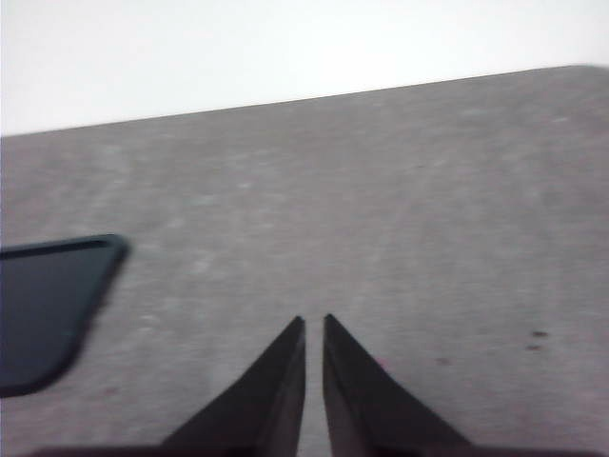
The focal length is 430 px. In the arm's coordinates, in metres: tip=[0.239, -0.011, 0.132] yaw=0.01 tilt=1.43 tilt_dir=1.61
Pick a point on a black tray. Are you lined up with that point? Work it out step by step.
Black tray: pixel (48, 305)
Where the gripper would land if lowered straight down: below the image
Offset right in the image ≈ -0.218 m
Offset up in the image ≈ 0.161 m
Image right, in the arm's axes = (cos(yaw), sin(yaw)) = (cos(0.01), sin(0.01)) = (1.000, 0.010)
Image up, in the arm's axes = (-sin(yaw), cos(yaw)) = (-0.010, 1.000)
Move = offset right × image right + offset up × image up = -0.218 × (1.000, 0.010) + 0.161 × (-0.010, 1.000) = (-0.220, 0.159) m
Target = tip + move = (0.239, -0.011) + (-0.220, 0.159) = (0.019, 0.148) m
Distance to move = √((-0.220)² + 0.159²) = 0.271 m
Lined up (within 0.02 m)? 0.271 ≥ 0.02, so no
